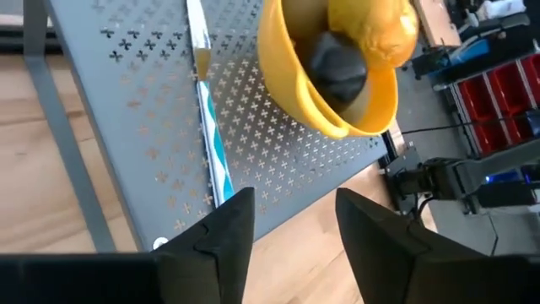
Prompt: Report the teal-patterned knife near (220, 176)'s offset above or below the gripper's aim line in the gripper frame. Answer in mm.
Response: Down: 21 mm.

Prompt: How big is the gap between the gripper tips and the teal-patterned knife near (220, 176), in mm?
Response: Approximately 85 mm.

